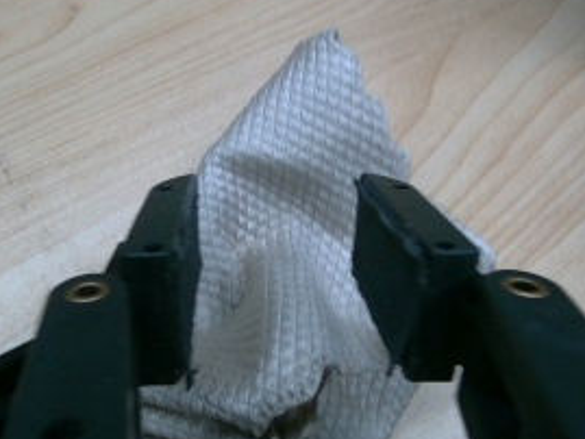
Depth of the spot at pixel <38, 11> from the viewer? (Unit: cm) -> approximately 17.7 cm
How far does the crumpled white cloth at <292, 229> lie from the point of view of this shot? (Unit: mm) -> approximately 112 mm
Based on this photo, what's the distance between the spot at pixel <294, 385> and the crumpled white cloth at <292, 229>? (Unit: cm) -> approximately 3.8 cm
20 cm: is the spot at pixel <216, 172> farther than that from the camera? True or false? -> false
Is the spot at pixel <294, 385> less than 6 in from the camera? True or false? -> true
